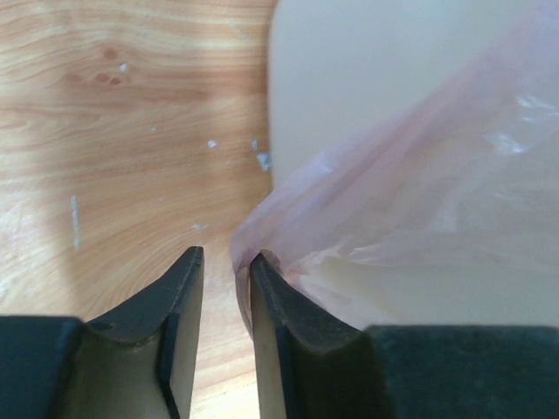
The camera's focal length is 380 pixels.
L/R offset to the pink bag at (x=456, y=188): 121 mm right
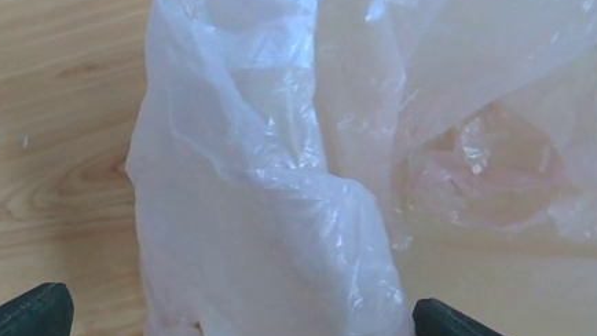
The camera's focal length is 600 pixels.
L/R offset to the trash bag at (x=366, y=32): 35 mm right
